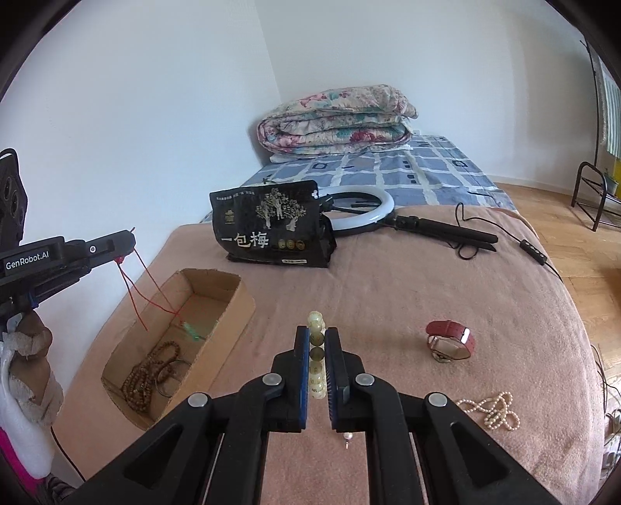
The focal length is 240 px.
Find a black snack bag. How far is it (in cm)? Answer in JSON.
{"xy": [272, 227], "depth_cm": 41.6}
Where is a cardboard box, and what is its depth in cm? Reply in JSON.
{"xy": [228, 311], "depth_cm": 29.7}
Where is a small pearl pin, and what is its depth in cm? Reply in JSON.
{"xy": [347, 438], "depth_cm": 19.9}
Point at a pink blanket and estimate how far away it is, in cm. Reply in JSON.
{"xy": [388, 291], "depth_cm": 34.5}
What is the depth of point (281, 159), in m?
1.09
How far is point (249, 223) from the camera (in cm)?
42.9
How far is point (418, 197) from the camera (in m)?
0.58
